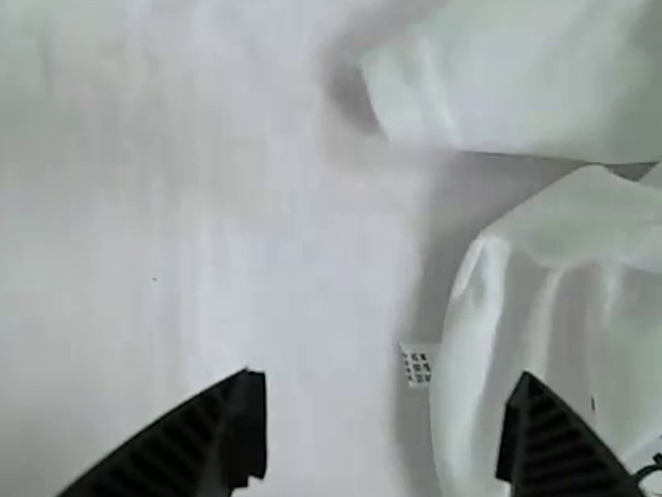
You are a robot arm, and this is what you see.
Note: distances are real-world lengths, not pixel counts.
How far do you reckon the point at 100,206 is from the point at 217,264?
That's roughly 0.037 metres.
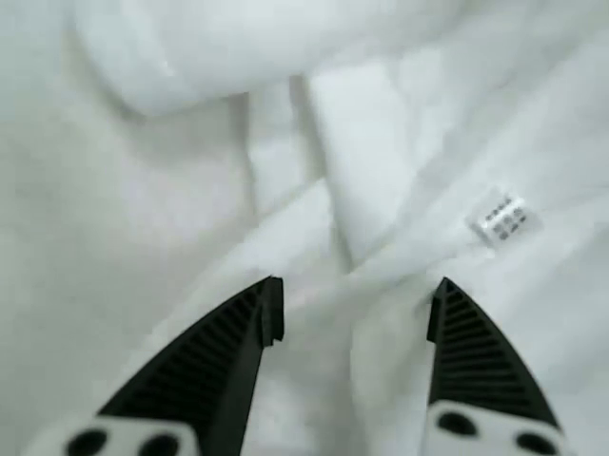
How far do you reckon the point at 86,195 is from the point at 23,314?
That's roughly 0.061 metres.
